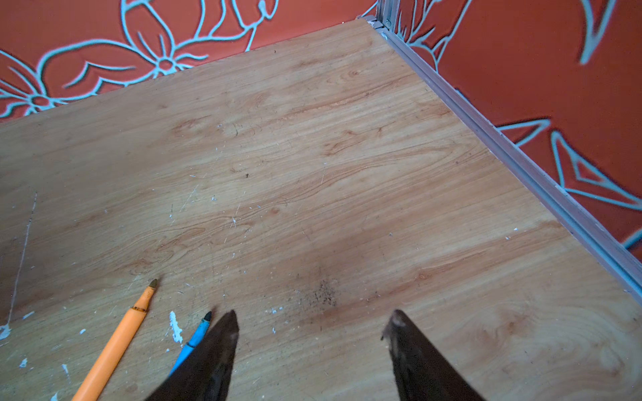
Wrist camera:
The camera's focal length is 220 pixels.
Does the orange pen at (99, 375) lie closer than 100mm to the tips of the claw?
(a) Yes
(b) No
(b) No
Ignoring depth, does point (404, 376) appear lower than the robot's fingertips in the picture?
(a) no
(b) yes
(b) yes
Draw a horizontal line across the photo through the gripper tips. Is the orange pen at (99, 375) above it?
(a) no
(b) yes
(a) no
